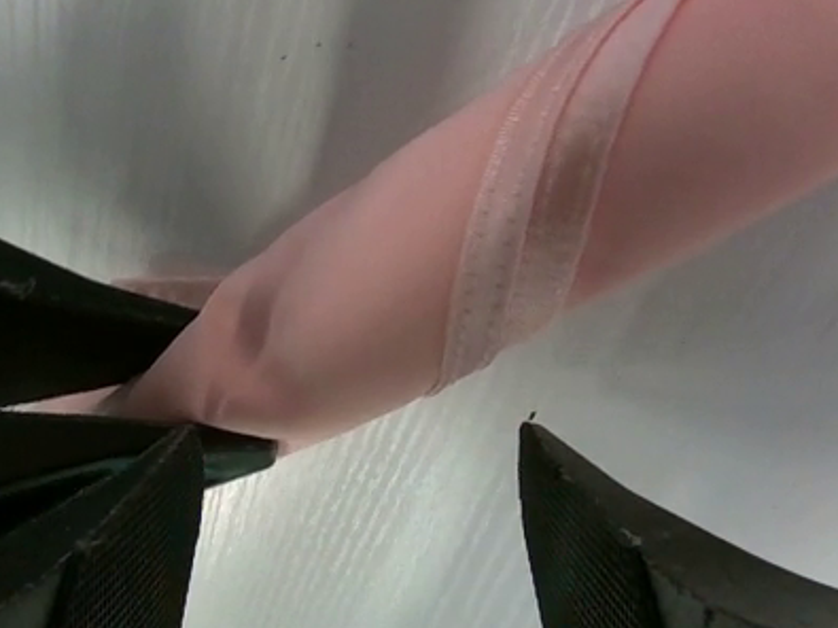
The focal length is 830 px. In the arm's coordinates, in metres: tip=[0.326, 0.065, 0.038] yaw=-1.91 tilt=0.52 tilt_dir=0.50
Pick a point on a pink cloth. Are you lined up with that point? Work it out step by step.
Pink cloth: at (811, 37)
Going straight down, the gripper lands at: (362, 410)
Error right in the image ≈ 0.058 m
Error up in the image ≈ 0.069 m
Image right, in the arm's axes = (cos(yaw), sin(yaw)) = (cos(-1.91), sin(-1.91)) = (-0.333, -0.943)
Image up, in the arm's axes = (-sin(yaw), cos(yaw)) = (0.943, -0.333)
Move = error right · image right + error up · image up = 0.058 · (-0.333, -0.943) + 0.069 · (0.943, -0.333) = (0.046, -0.078) m
Goal = tip + move = (0.326, 0.065) + (0.046, -0.078) = (0.372, -0.013) m
Length of the move = √(0.046² + (-0.078)²) = 0.091 m
Lined up (within 0.02 m)? 0.091 ≥ 0.02, so no
